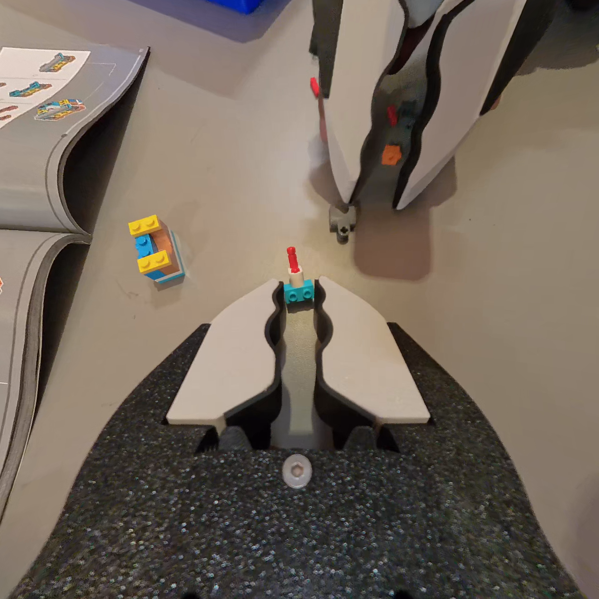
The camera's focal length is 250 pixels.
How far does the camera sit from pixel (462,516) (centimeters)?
4.4 centimeters
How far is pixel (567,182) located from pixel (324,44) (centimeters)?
18.3 centimeters
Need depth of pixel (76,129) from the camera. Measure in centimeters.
15.0 centimeters
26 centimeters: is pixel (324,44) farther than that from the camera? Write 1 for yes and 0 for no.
0
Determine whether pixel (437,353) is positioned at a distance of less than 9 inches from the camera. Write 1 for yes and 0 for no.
1
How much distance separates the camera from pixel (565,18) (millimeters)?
210 millimeters
